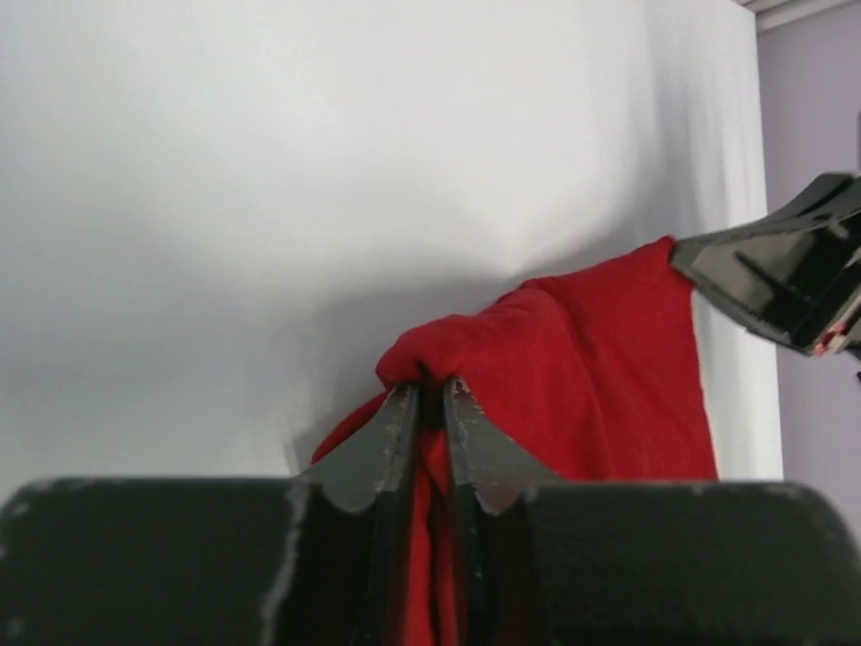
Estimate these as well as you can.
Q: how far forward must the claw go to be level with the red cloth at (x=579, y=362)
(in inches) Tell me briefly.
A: Around 2.2 inches forward.
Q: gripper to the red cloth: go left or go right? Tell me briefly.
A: That's right.
